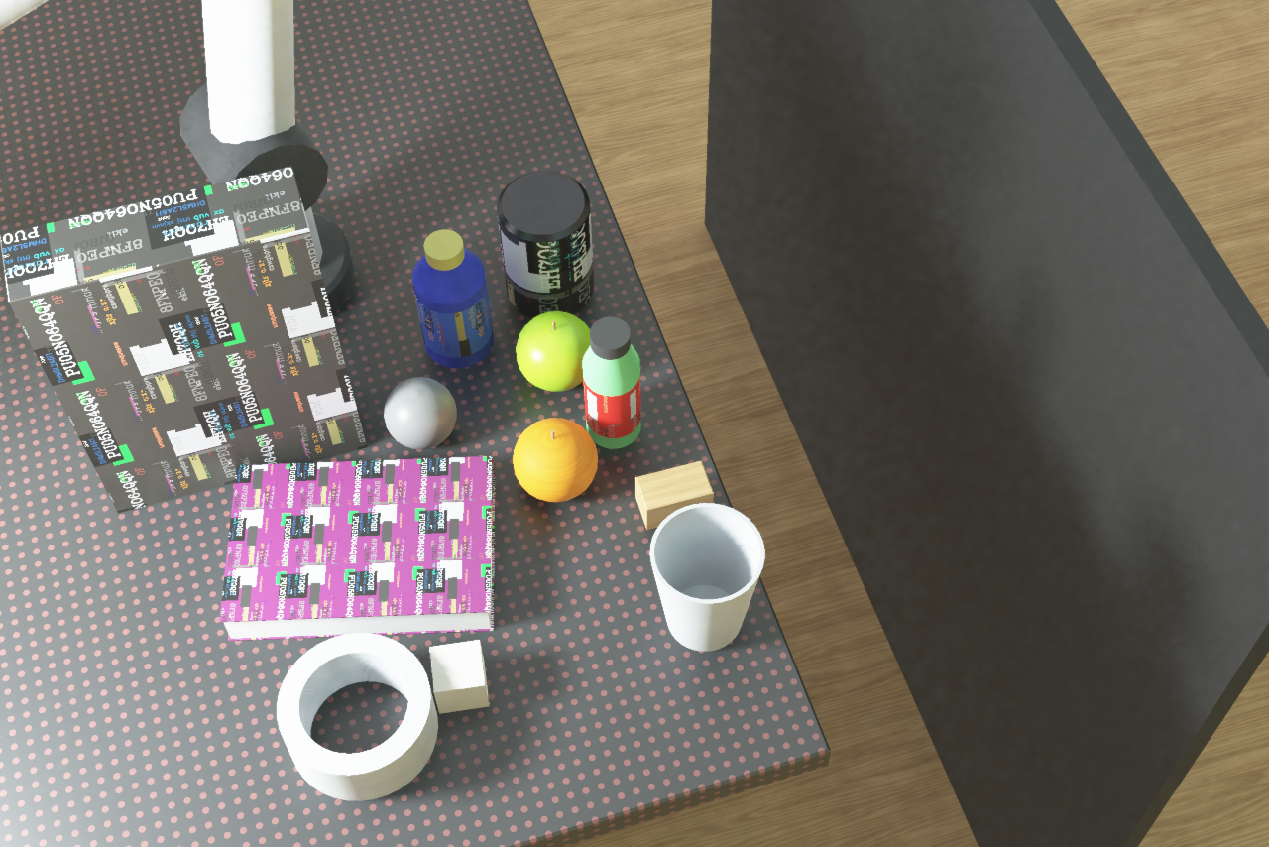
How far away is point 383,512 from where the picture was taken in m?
1.290

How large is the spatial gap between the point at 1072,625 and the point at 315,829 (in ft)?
2.535

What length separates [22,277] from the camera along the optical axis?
1.116m

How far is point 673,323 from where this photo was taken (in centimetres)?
255.4

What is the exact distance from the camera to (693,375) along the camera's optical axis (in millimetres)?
2502

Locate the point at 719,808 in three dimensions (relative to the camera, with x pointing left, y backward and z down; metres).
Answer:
(-0.106, -2.137, 0.480)

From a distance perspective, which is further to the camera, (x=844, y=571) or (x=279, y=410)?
(x=844, y=571)

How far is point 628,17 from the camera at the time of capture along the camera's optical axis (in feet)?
9.562

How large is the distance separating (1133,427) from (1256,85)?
165.2 centimetres

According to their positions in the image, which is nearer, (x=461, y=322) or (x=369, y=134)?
(x=461, y=322)

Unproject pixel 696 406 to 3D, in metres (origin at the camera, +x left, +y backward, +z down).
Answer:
(-0.089, -2.472, -0.025)

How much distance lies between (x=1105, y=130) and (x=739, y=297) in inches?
50.72

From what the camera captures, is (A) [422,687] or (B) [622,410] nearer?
(A) [422,687]

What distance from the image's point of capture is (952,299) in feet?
5.581

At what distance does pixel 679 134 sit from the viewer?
2765 mm

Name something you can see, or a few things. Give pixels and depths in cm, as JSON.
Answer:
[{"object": "bottle", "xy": [612, 385], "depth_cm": 128.4}]

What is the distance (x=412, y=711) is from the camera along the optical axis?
118.2cm

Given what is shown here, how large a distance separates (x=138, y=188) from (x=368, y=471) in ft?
1.294
